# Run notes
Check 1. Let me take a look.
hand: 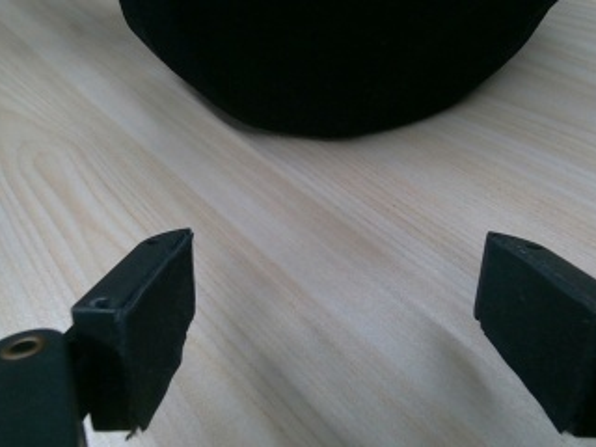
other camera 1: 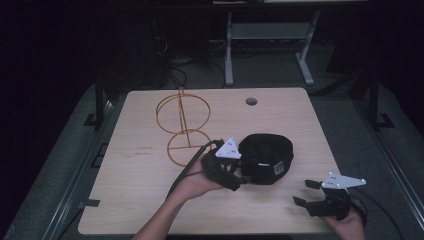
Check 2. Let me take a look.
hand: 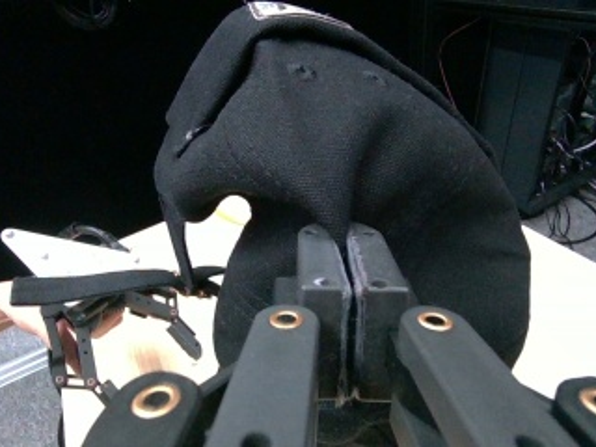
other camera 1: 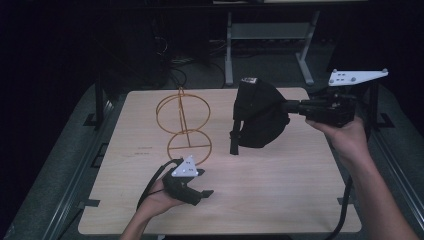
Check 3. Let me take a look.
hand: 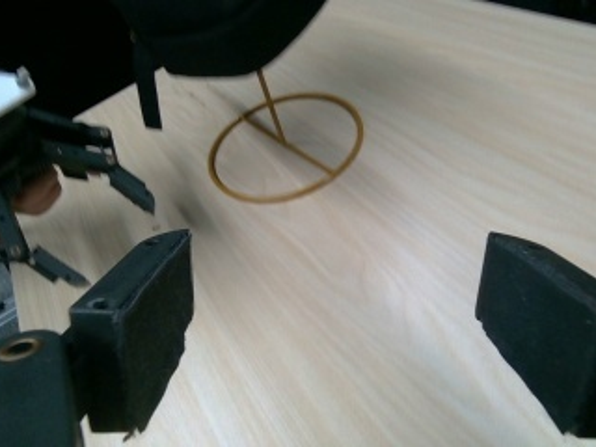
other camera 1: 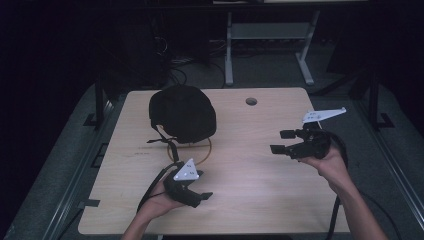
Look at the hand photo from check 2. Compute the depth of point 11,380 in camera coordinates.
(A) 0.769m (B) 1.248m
B
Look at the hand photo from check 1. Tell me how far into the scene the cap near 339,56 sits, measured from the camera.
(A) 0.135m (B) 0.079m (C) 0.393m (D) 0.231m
A
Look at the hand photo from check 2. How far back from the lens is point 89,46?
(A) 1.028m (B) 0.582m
A
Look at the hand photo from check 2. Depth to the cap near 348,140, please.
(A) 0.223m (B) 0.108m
B
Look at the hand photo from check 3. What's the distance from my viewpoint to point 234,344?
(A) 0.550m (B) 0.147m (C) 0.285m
C
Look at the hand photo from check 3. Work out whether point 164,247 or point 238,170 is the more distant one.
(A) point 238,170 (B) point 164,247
A
